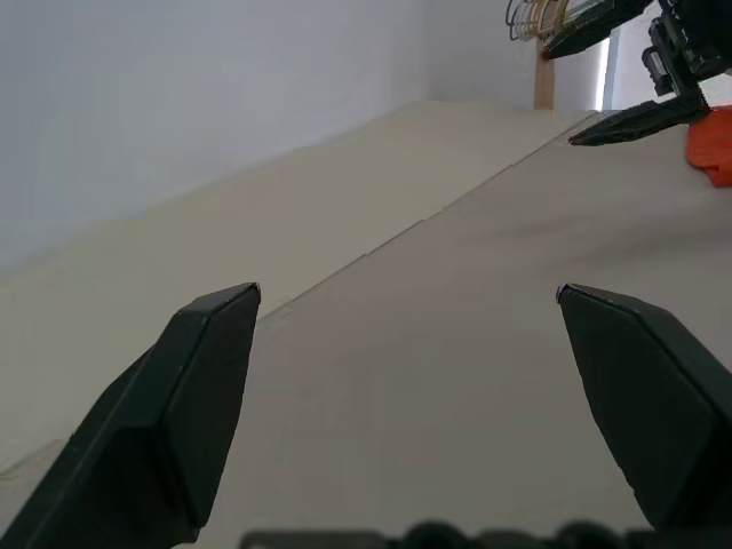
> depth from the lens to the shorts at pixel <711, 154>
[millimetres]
494 millimetres
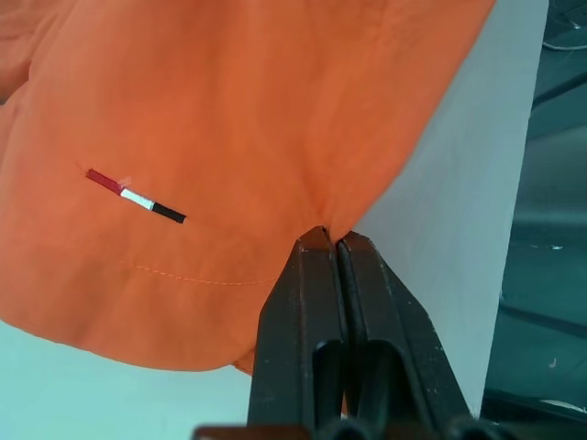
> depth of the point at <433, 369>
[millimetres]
58 millimetres
